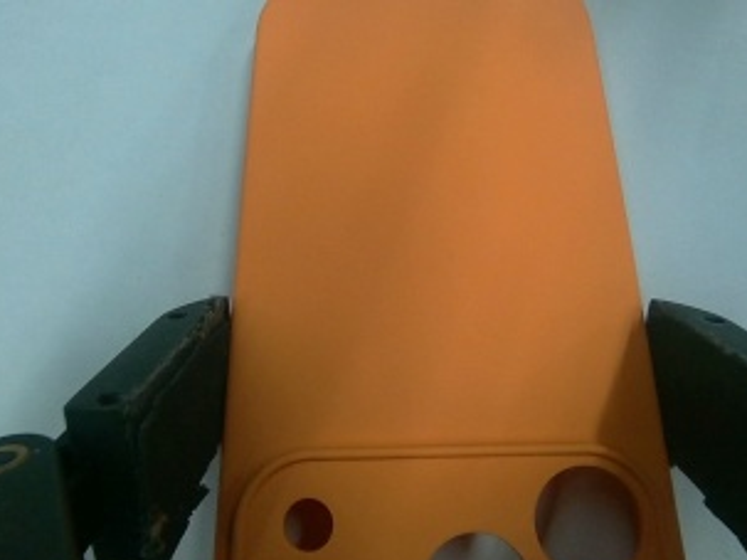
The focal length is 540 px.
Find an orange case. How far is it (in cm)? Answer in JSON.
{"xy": [442, 363], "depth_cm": 8.3}
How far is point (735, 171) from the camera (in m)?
0.120
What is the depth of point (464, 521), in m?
0.074
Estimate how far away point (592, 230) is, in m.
0.091
